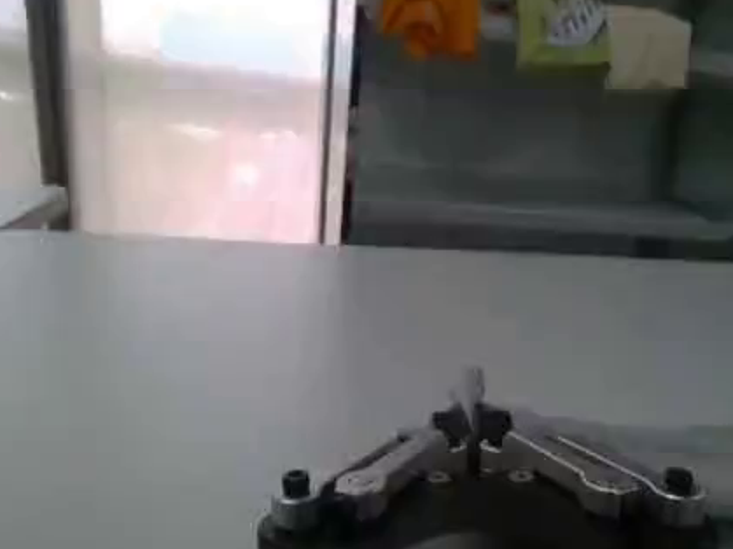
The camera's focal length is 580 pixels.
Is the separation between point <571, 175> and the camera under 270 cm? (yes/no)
yes
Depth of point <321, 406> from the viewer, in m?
0.308 m or so.
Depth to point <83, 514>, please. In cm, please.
Roughly 22.8 cm.
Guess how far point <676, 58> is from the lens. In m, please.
Roughly 1.104 m.
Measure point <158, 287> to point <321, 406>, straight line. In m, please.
Best guess: 0.204 m.
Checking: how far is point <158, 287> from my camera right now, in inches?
About 17.8 in.
